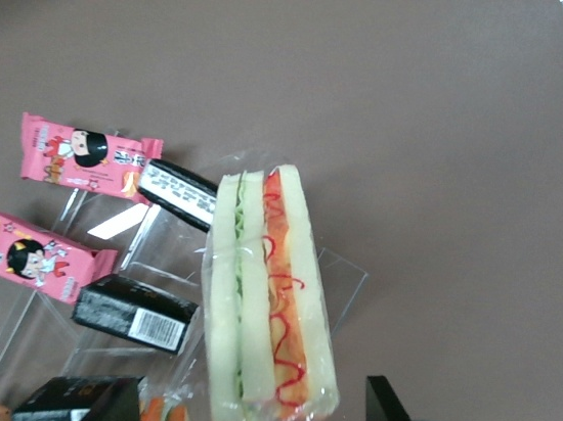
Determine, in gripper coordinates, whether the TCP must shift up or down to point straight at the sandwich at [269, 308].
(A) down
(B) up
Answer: B
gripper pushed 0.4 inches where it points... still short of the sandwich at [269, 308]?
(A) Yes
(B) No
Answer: A
